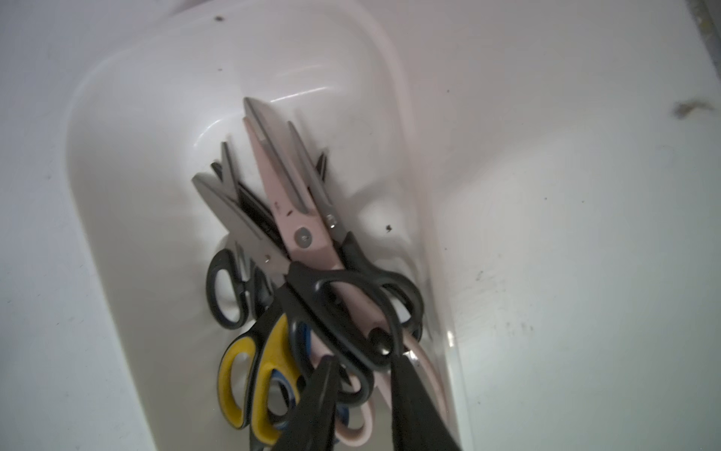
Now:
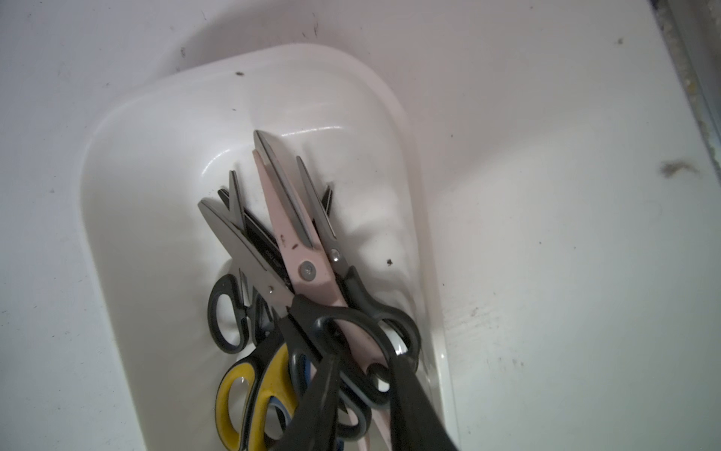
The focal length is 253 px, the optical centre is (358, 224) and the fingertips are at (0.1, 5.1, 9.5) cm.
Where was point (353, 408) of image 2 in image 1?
[356, 373]
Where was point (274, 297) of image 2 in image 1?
[271, 267]
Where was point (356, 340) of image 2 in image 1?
[356, 305]
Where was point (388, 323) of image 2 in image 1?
[389, 290]
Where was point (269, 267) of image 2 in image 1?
[265, 236]
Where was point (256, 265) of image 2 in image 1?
[251, 235]
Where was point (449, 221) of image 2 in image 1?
[449, 182]
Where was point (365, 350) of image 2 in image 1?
[366, 314]
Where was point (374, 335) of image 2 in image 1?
[374, 296]
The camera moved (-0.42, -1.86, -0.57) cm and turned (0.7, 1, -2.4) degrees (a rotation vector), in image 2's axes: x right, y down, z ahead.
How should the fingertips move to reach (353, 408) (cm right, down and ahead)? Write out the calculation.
Same point in image 1: (356, 373)
Lens distortion: small
Without the rotation = (356, 373) rotated by (-0.7, -1, 2.4) degrees = (345, 377)
Parallax in y = 377 - 408 = -31 px
Pixels from centre = 377 - 224 = 153 px
Depth = (focal length * move down - pixels from centre * move ahead) / parallax = (253 * (-1.86) - 153 * (-0.57)) / (-31) = (-470.58 - (-87.21)) / (-31) = -383.37 / (-31) = 12.4 cm
Right of the camera ~ -0.2 cm
Down from the camera ~ 8.4 cm
Offset = (right, down, depth) - fingertips = (-0.2, 8.4, 12.4) - (0.1, 5.1, 9.5) = (-0.3, 3.3, 2.9) cm
Between the fingers? no
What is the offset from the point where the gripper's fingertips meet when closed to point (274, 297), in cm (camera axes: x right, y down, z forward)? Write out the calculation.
Same point in image 1: (271, 267)
Lens distortion: small
Without the rotation = (271, 267) rotated by (-0.7, -1, 2.4) degrees = (264, 267)
Parallax in y = 267 - 297 = -30 px
Pixels from centre = 267 - 224 = 43 px
Depth = (focal length * move down - pixels from centre * move ahead) / parallax = (253 * (-1.86) - 43 * (-0.57)) / (-30) = (-470.58 - (-24.51)) / (-30) = -446.07 / (-30) = 14.9 cm
Right of the camera ~ -5.0 cm
Down from the camera ~ 4.0 cm
Offset = (right, down, depth) - fingertips = (-5.0, 4.0, 14.9) - (0.1, 5.1, 9.5) = (-5.1, -1.1, 5.4) cm
Between the fingers? no
